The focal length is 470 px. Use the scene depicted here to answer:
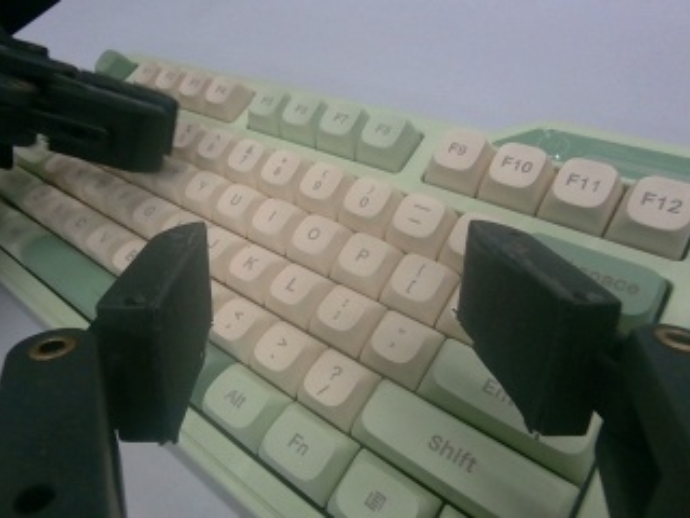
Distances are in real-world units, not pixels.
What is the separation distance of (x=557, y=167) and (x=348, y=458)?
10.5cm

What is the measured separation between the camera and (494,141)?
16.2 centimetres

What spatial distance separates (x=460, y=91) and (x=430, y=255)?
12.0 cm

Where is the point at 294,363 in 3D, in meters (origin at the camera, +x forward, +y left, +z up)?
(0.131, 0.014, -0.029)

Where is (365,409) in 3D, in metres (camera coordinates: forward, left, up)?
(0.120, -0.005, -0.038)

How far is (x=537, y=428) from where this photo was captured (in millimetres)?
79

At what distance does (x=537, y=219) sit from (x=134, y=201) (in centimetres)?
15.0

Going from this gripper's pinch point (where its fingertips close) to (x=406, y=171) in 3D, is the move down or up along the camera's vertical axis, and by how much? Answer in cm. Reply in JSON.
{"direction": "up", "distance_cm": 3.7}

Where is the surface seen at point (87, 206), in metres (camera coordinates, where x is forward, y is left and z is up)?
(0.201, 0.116, 0.024)

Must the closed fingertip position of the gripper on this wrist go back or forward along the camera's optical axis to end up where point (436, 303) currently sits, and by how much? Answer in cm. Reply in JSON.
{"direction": "forward", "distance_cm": 2.1}

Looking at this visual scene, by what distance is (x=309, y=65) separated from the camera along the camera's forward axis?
272 mm

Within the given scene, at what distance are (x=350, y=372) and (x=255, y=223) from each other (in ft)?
0.216

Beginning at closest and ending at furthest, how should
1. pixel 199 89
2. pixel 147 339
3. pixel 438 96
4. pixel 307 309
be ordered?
pixel 147 339, pixel 307 309, pixel 199 89, pixel 438 96

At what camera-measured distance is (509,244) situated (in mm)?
92

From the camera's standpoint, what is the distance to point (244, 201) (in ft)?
0.559

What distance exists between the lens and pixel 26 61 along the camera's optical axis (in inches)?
6.35

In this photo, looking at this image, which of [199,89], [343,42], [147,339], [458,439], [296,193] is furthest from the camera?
[343,42]

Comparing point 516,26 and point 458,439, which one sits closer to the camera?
point 458,439

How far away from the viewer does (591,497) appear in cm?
10.3

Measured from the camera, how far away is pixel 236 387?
0.132 m

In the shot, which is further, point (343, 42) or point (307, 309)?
point (343, 42)

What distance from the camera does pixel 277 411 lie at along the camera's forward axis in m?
0.127

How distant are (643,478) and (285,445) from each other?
79 mm

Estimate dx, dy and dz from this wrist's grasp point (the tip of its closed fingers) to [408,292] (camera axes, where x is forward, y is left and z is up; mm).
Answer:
(23, -19, -3)

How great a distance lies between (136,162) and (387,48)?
6.39 inches

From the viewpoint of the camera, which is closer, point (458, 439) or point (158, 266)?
point (158, 266)

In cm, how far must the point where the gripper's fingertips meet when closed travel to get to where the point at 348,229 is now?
4.5
